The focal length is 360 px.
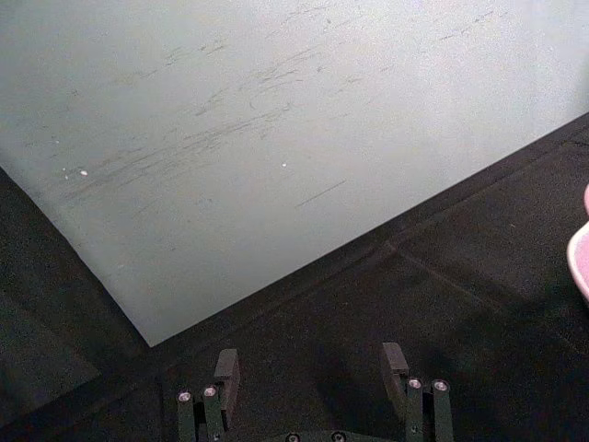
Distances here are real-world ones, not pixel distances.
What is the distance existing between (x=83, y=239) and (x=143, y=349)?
0.238 metres

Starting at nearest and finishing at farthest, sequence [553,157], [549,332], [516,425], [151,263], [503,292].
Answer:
[516,425], [549,332], [503,292], [553,157], [151,263]

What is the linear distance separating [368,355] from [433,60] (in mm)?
680

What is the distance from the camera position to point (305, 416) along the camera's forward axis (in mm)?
277

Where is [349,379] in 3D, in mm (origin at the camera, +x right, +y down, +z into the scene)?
(43, 133, 292)

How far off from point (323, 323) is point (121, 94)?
48.2 centimetres

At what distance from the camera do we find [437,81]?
2.574ft

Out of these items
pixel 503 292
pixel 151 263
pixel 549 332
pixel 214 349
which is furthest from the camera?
pixel 151 263

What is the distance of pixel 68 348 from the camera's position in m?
0.548

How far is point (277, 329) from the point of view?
357 mm

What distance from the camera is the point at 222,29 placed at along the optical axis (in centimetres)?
59.8

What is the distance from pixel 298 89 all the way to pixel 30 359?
598 mm

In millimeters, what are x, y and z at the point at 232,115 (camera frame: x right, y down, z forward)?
(-114, -179, 649)

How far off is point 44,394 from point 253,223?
0.420 metres

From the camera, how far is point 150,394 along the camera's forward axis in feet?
1.094

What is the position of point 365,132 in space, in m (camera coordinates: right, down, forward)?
(0.146, -0.174, 0.760)

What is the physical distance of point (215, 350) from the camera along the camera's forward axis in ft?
1.171

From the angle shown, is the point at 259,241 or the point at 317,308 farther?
the point at 259,241

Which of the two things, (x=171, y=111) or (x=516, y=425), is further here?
(x=171, y=111)

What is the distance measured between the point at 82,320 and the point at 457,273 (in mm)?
567

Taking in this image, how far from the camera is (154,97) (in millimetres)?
593

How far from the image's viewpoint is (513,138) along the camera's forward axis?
0.927 metres

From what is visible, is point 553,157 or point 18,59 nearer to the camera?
point 553,157
